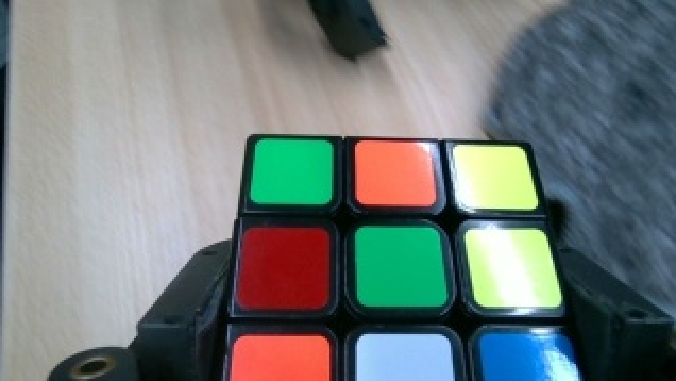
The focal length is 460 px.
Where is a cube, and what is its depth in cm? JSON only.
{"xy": [398, 290], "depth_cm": 8.1}
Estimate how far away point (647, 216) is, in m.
0.147
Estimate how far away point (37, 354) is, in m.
0.122
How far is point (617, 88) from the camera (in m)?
0.172
